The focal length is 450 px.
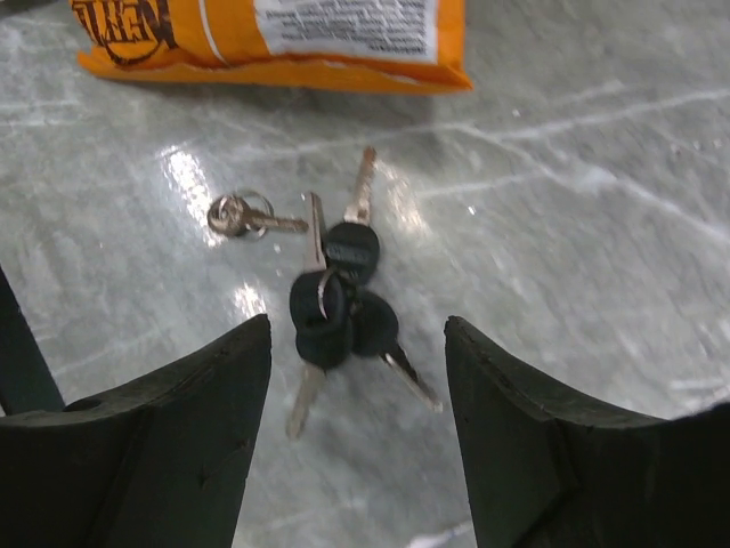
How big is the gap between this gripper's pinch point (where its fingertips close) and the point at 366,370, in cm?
5.9

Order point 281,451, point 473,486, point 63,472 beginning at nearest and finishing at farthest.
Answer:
point 63,472
point 473,486
point 281,451

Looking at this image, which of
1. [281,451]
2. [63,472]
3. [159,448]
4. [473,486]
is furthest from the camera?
[281,451]

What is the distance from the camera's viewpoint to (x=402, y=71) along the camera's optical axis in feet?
0.513

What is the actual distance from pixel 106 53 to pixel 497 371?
20.2cm

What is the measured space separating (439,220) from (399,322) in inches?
1.95

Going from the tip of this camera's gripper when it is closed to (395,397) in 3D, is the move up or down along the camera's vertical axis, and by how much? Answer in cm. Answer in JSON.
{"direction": "down", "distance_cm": 3.8}

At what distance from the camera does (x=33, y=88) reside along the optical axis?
20.8 centimetres

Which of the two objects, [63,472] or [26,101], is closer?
[63,472]

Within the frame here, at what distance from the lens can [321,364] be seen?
0.192 metres

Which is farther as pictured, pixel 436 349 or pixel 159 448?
pixel 436 349

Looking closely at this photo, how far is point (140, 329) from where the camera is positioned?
0.669 ft

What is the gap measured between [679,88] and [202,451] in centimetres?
24.5

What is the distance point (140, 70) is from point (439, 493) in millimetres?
223

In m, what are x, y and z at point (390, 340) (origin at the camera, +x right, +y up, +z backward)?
(0.008, -0.030, -0.198)

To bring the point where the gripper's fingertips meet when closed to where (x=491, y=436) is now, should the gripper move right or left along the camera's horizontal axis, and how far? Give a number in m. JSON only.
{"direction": "right", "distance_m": 0.030}

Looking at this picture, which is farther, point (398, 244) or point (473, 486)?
point (398, 244)

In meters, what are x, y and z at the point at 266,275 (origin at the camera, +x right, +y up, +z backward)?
(-0.049, -0.002, -0.204)

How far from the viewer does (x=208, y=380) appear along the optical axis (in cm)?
9.5

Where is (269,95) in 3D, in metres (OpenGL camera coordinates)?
(-0.048, 0.082, -0.207)

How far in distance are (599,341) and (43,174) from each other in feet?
0.878

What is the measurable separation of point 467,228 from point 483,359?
10.9 centimetres

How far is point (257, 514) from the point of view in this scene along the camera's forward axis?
0.656 ft

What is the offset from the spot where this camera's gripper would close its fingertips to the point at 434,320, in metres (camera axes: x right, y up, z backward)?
(0.033, -0.004, -0.054)

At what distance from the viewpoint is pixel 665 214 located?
0.672 feet

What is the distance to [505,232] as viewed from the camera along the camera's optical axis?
8.06 inches

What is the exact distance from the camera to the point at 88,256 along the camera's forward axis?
20.5cm
